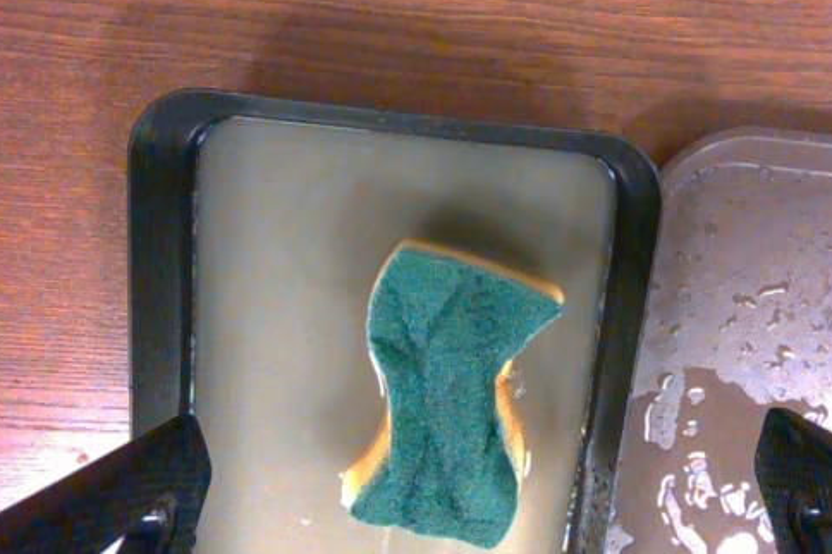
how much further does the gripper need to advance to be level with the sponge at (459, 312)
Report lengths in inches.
About 4 in, forward only.
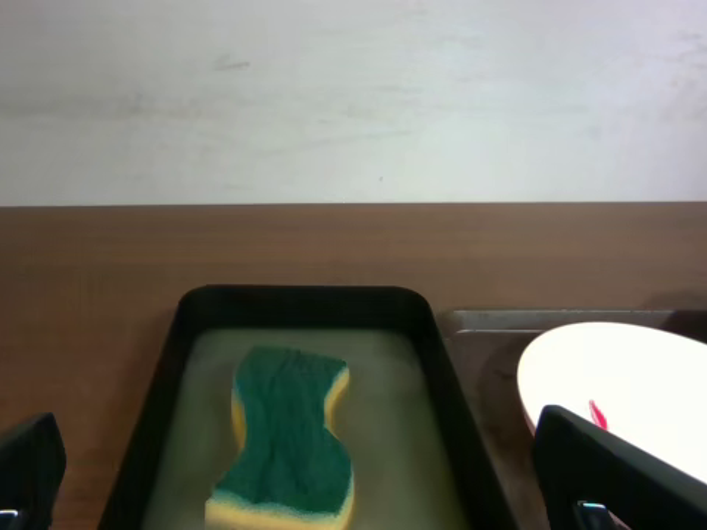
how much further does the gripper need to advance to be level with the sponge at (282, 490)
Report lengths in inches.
About 4 in, forward only.
